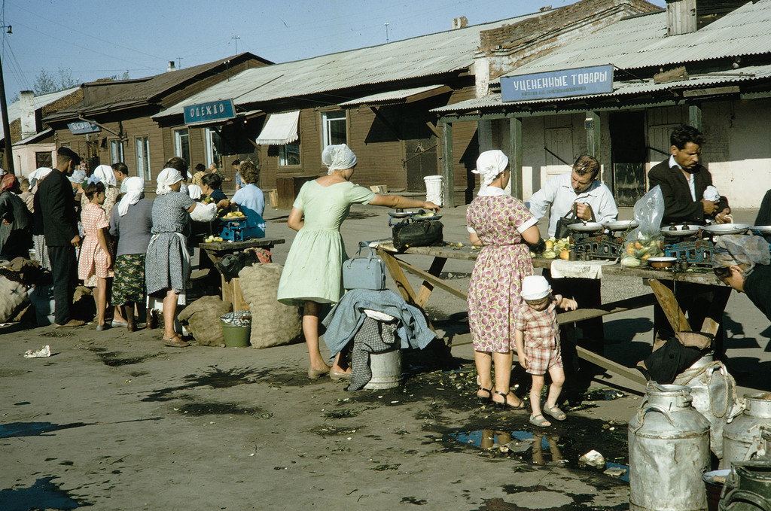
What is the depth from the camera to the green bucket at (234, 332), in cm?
753.5
